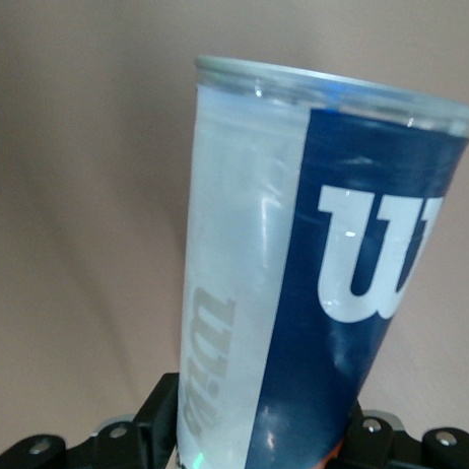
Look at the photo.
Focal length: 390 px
Under 6.9 cm from my fingertips to the can? -> Nope.
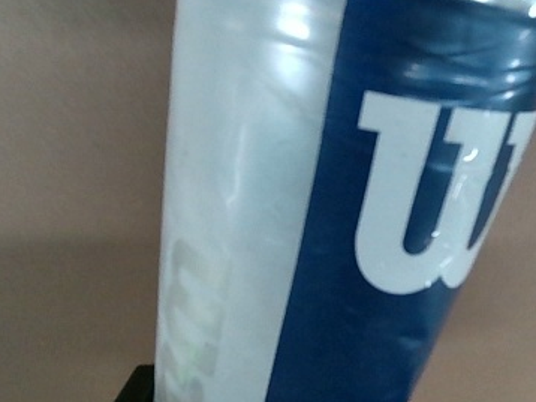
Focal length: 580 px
Under 20 cm from my fingertips to the can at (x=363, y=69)? -> Yep.
